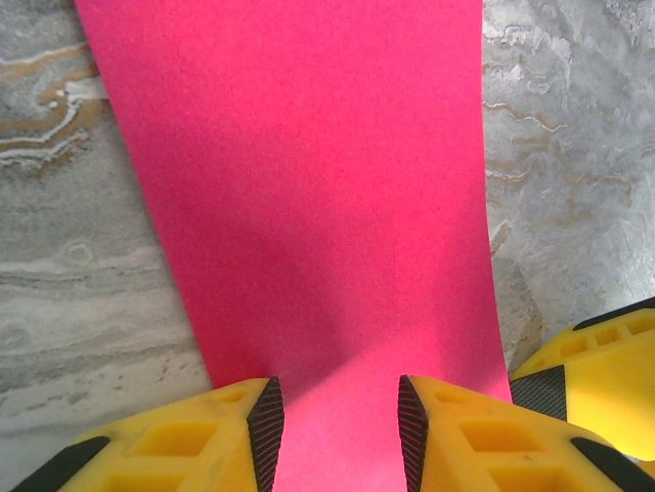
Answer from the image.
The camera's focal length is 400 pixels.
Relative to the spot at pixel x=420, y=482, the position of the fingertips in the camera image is higher.
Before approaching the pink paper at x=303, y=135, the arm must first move 8 mm to the left and 56 mm up.
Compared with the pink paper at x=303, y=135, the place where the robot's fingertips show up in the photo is lower.
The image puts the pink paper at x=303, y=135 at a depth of 87 mm.
